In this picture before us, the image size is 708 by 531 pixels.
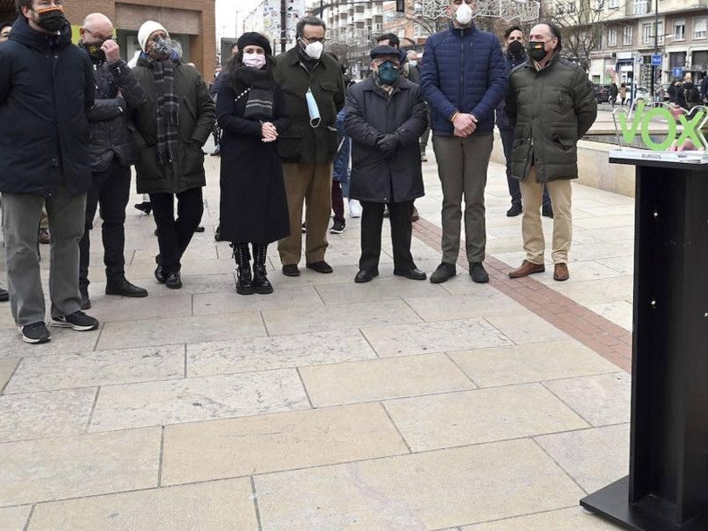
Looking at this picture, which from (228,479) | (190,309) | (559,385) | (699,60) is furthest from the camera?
(699,60)

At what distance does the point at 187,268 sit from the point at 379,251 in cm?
183

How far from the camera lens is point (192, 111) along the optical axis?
6.96 metres

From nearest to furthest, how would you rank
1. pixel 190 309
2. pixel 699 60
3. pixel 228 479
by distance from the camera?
1. pixel 228 479
2. pixel 190 309
3. pixel 699 60

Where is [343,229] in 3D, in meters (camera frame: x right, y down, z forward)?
(-0.11, -0.41, 9.95)

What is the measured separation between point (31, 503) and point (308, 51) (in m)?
4.86

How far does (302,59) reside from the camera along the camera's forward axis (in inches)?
292

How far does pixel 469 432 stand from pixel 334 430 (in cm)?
64

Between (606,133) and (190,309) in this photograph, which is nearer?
(190,309)

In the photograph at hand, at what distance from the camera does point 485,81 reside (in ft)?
22.9

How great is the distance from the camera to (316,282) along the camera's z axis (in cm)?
730

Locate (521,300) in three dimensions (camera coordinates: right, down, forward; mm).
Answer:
(1274, 265, 6505)

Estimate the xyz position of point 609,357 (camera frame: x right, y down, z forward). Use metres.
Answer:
(1.52, 0.55, 5.08)

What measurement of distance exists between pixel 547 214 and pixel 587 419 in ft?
20.7

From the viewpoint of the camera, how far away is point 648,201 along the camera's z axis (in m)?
2.95

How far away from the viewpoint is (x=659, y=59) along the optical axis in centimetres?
6565

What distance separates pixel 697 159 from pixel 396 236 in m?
4.72

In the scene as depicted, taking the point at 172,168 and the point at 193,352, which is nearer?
the point at 193,352

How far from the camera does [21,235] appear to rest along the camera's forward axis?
554cm

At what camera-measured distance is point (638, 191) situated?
2.91 metres

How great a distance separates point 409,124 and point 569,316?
6.98ft

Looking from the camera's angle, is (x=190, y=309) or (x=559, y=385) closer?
(x=559, y=385)

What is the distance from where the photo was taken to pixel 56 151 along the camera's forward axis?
5497mm
